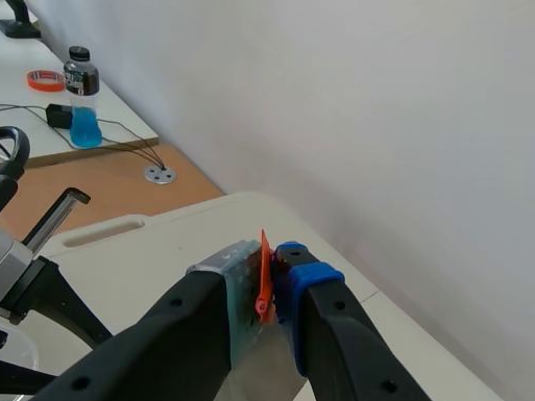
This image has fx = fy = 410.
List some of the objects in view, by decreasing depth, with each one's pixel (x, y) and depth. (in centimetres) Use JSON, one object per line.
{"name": "black power adapter", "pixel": [57, 116], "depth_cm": 97.1}
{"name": "cyan plastic object", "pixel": [84, 130], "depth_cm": 95.9}
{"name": "plastic bottle", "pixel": [81, 77], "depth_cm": 85.9}
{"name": "cyan plastic object", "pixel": [239, 262], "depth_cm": 11.1}
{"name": "cyan plastic object", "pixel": [289, 289], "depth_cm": 10.7}

